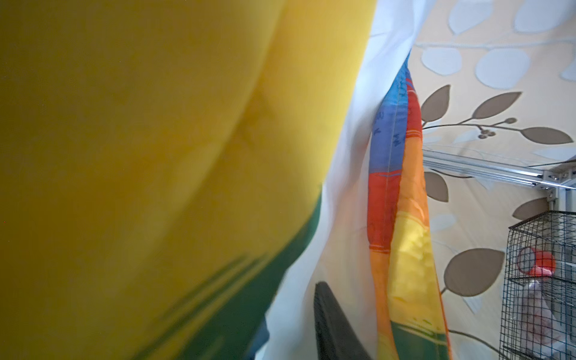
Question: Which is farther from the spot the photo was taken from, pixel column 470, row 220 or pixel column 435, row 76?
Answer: Pixel column 470, row 220

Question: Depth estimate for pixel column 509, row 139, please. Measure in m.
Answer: About 0.461 metres

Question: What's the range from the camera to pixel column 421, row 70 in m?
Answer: About 0.414 metres

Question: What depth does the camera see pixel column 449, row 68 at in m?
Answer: About 0.391 metres

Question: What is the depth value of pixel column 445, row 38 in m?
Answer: About 0.354 metres

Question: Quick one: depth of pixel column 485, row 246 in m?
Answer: About 0.493 metres

